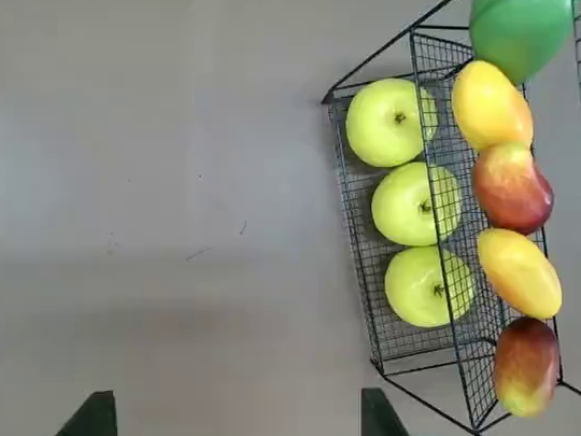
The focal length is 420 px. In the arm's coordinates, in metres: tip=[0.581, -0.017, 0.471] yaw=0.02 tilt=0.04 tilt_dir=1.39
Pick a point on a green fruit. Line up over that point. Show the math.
Green fruit: pixel (520, 24)
Where the gripper would land: (257, 261)
Offset right in the picture ≈ 0.216 m
Offset up in the picture ≈ 0.219 m
Picture right, in the arm's axes = (cos(yaw), sin(yaw)) = (cos(0.02), sin(0.02)) = (1.000, 0.020)
Picture up, in the arm's axes = (-sin(yaw), cos(yaw)) = (-0.020, 1.000)
Move = offset right · picture right + offset up · picture up = 0.216 · (1.000, 0.020) + 0.219 · (-0.020, 1.000) = (0.212, 0.223) m
Goal = tip + move = (0.581, -0.017) + (0.212, 0.223) = (0.793, 0.206) m
Length of the move = √(0.212² + 0.223²) = 0.308 m
Lined up already (within 0.02 m)? 0.308 ≥ 0.02, so no
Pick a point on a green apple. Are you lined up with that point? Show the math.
Green apple: pixel (404, 211)
Where the gripper would land: (257, 261)
Offset right in the picture ≈ 0.180 m
Offset up in the picture ≈ 0.070 m
Picture right, in the arm's axes = (cos(yaw), sin(yaw)) = (cos(0.02), sin(0.02)) = (1.000, 0.020)
Picture up, in the arm's axes = (-sin(yaw), cos(yaw)) = (-0.020, 1.000)
Move = offset right · picture right + offset up · picture up = 0.180 · (1.000, 0.020) + 0.070 · (-0.020, 1.000) = (0.179, 0.074) m
Goal = tip + move = (0.581, -0.017) + (0.179, 0.074) = (0.760, 0.057) m
Length of the move = √(0.179² + 0.074²) = 0.194 m
Lined up (within 0.02 m)? 0.194 ≥ 0.02, so no
